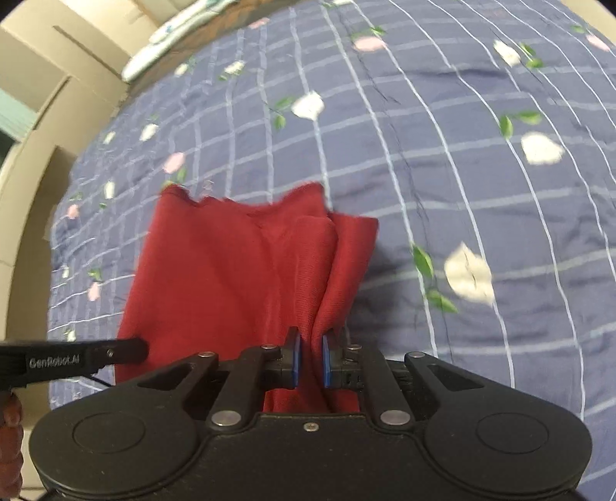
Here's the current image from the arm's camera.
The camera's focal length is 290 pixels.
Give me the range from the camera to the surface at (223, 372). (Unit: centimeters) The surface at (223, 372) sits about 8.3 centimeters away.
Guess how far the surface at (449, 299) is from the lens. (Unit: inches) Its depth is about 8.5 inches.
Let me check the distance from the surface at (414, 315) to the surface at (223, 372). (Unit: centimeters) That's roughly 18.1 centimeters.
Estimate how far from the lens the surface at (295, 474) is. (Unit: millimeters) Estimated at 41 millimeters.
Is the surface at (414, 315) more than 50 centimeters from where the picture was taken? Nope
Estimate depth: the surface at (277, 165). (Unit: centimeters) 33.8 centimeters.
